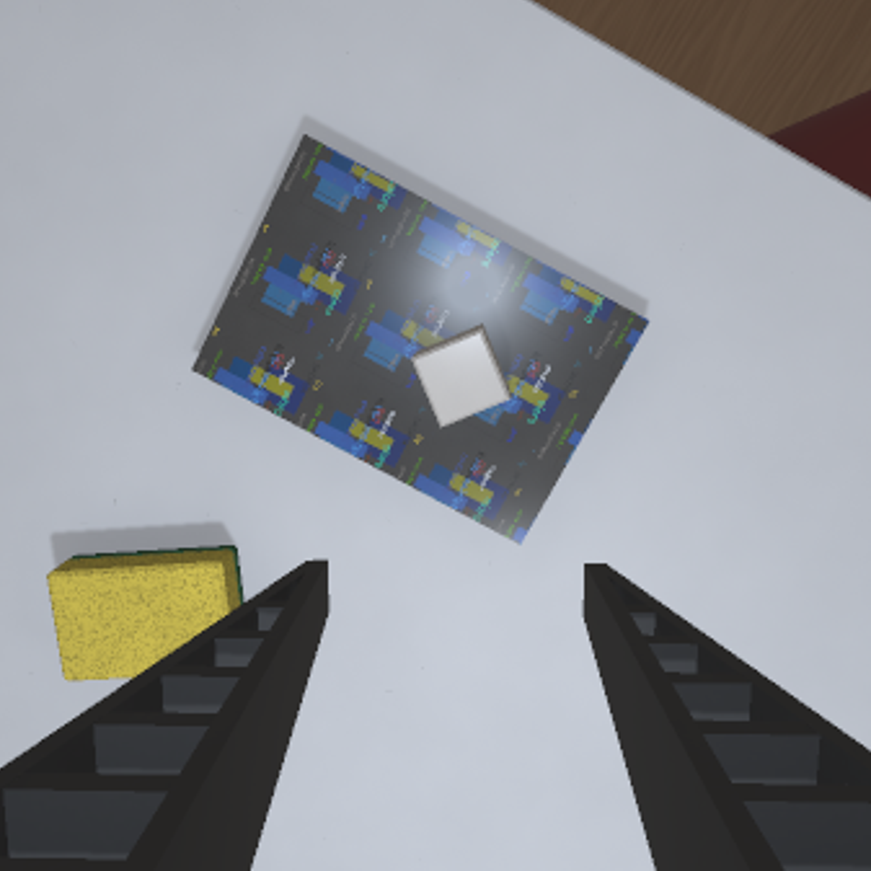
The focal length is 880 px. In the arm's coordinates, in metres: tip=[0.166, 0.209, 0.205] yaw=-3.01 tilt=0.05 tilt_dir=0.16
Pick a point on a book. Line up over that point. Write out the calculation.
Book: pixel (399, 293)
Spot straight below the gripper: (482, 384)
Offset right in the picture ≈ -0.040 m
Offset up in the picture ≈ 0.038 m
Picture right, in the arm's axes = (cos(yaw), sin(yaw)) = (cos(-3.01), sin(-3.01)) = (-0.991, -0.131)
Picture up, in the arm's axes = (-sin(yaw), cos(yaw)) = (0.131, -0.991)
Move = offset right × picture right + offset up × picture up = -0.040 × (-0.991, -0.131) + 0.038 × (0.131, -0.991) = (0.045, -0.032) m
Goal = tip + move = (0.166, 0.209) + (0.045, -0.032) = (0.211, 0.177) m
Distance to move = √(0.045² + (-0.032)²) = 0.055 m
Already lined up (within 0.02 m)? 0.055 ≥ 0.02, so no
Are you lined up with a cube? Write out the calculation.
Cube: pixel (461, 376)
Spot straight below the gripper: (482, 384)
Offset right in the picture ≈ -0.010 m
Offset up in the picture ≈ 0.004 m
Picture right, in the arm's axes = (cos(yaw), sin(yaw)) = (cos(-3.01), sin(-3.01)) = (-0.991, -0.131)
Picture up, in the arm's axes = (-sin(yaw), cos(yaw)) = (0.131, -0.991)
Move = offset right × picture right + offset up × picture up = -0.010 × (-0.991, -0.131) + 0.004 × (0.131, -0.991) = (0.010, -0.003) m
Goal = tip + move = (0.166, 0.209) + (0.010, -0.003) = (0.176, 0.206) m
Distance to move = √(0.010² + (-0.003)²) = 0.010 m
Lined up (within 0.02 m)? 0.010 < 0.02, so yes
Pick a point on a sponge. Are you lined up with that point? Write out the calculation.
Sponge: pixel (138, 606)
Spot straight below the gripper: (482, 384)
Offset right in the picture ≈ -0.167 m
Offset up in the picture ≈ -0.115 m
Picture right, in the arm's axes = (cos(yaw), sin(yaw)) = (cos(-3.01), sin(-3.01)) = (-0.991, -0.131)
Picture up, in the arm's axes = (-sin(yaw), cos(yaw)) = (0.131, -0.991)
Move = offset right × picture right + offset up × picture up = -0.167 × (-0.991, -0.131) + (-0.115) × (0.131, -0.991) = (0.150, 0.136) m
Goal = tip + move = (0.166, 0.209) + (0.150, 0.136) = (0.316, 0.345) m
Distance to move = √(0.150² + 0.136²) = 0.202 m
Lined up (within 0.02 m)? 0.202 ≥ 0.02, so no
